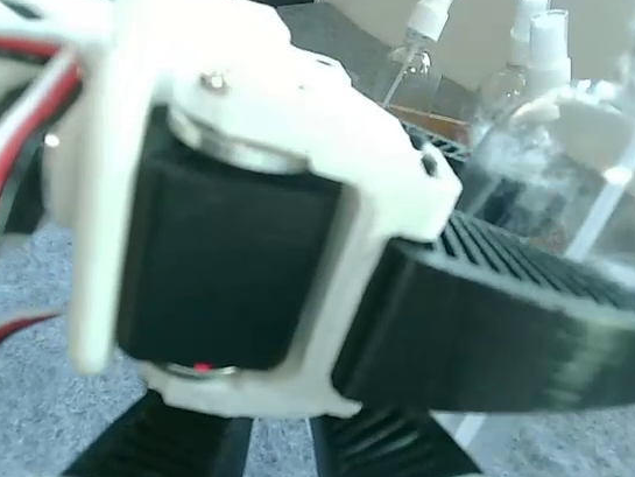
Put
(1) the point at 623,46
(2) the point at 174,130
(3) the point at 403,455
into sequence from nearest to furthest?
(2) the point at 174,130 < (3) the point at 403,455 < (1) the point at 623,46

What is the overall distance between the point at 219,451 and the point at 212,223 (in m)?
0.043

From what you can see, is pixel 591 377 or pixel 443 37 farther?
pixel 443 37

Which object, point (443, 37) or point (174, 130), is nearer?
point (174, 130)

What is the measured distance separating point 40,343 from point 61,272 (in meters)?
0.046

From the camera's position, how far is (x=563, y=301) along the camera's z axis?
67 mm

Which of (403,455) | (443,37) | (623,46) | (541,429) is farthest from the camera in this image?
(443,37)

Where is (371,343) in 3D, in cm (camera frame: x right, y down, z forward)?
(0.7, 1.3, 6.8)

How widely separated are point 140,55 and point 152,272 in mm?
26

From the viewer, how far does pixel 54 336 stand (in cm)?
24.4

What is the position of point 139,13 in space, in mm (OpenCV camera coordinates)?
(-21, -27, 62)

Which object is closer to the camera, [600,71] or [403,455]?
[403,455]

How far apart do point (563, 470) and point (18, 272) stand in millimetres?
275

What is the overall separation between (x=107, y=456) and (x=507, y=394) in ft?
0.196

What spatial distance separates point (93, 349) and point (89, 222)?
0.058 ft

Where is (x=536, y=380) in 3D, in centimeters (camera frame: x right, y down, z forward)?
(2.9, 1.9, 7.0)

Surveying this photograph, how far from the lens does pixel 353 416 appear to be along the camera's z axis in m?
0.093

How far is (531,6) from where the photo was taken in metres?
0.294

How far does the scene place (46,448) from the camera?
0.204m

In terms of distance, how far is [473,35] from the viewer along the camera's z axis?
0.543 meters

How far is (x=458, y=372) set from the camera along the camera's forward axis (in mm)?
69

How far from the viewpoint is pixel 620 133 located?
0.293 ft

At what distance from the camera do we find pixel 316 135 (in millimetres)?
60
